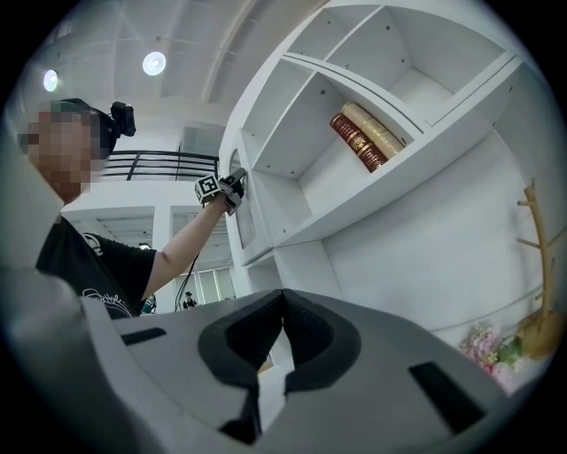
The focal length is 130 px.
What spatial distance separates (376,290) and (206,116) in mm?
4661

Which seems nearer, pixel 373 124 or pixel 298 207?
pixel 373 124

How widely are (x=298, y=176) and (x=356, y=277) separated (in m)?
0.492

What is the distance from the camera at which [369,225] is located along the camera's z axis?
1.238ft

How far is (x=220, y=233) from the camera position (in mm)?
3180

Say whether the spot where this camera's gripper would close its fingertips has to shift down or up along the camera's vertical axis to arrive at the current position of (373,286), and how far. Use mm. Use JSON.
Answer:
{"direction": "down", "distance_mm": 147}

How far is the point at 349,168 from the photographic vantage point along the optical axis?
1.380 feet

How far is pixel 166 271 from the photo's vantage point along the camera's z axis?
0.983 ft

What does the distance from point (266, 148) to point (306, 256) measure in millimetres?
397

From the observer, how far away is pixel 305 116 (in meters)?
0.343

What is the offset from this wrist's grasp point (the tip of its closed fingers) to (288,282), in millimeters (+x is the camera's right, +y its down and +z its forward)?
(23, 109, 254)

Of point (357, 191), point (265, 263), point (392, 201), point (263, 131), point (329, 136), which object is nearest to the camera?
point (357, 191)

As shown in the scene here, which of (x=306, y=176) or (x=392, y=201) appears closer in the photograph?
(x=392, y=201)

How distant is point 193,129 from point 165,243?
316.1 centimetres

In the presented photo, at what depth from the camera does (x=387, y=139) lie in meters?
0.199

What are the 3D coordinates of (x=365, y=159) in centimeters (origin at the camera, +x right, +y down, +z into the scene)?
(18.0, -14.4, 24.7)

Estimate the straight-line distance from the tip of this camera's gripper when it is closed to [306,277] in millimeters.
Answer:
325

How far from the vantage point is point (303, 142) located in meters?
0.435

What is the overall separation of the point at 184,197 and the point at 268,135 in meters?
1.659

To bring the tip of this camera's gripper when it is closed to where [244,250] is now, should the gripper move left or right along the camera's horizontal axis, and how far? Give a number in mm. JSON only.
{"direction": "left", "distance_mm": 156}

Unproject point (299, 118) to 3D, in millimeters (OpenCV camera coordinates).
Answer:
(50, -328, 346)

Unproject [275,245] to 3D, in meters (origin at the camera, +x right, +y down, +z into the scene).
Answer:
(-0.019, 0.058, 0.384)

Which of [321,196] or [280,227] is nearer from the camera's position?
[280,227]

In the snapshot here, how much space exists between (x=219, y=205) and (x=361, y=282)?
553 millimetres

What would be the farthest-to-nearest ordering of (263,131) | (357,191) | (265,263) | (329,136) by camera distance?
(263,131), (265,263), (329,136), (357,191)

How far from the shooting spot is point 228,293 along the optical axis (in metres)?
5.126

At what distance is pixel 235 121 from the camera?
1571 millimetres
